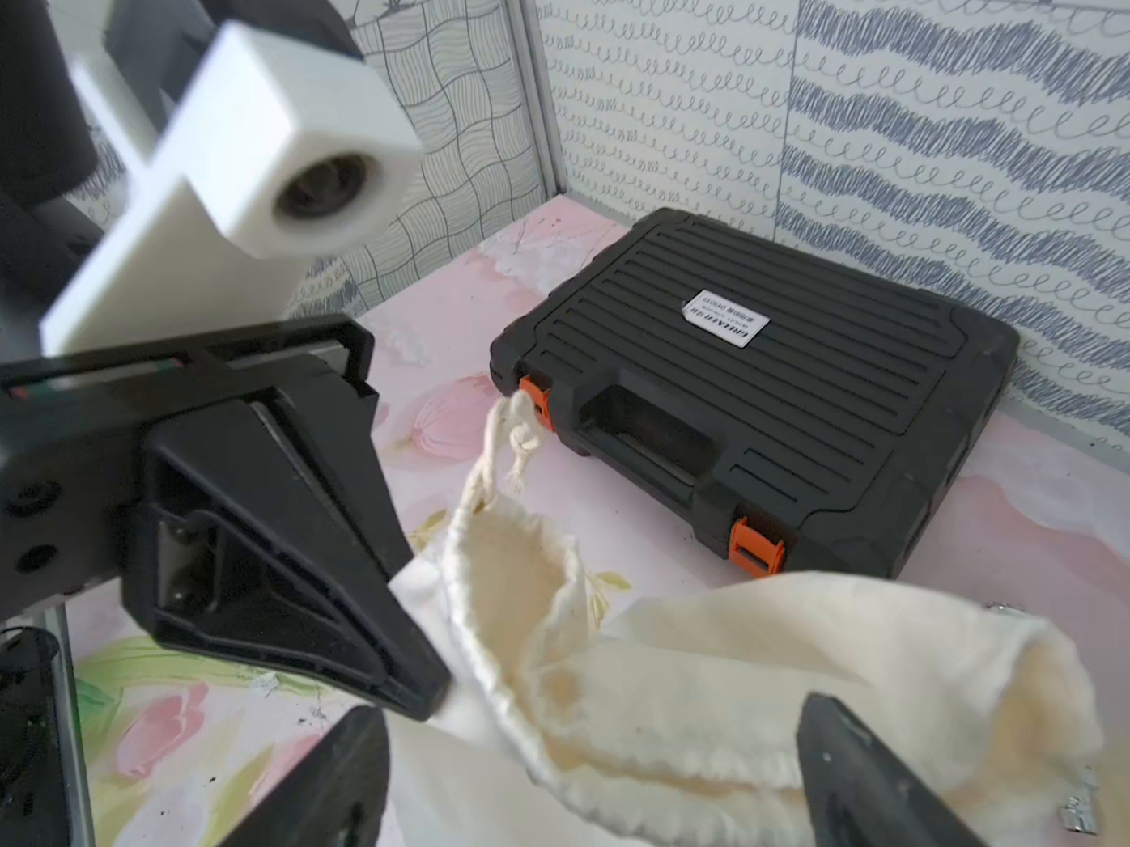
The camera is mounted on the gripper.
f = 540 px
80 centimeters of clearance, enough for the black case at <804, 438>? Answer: yep
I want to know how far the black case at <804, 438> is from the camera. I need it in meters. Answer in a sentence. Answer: The depth of the black case at <804, 438> is 0.388 meters.
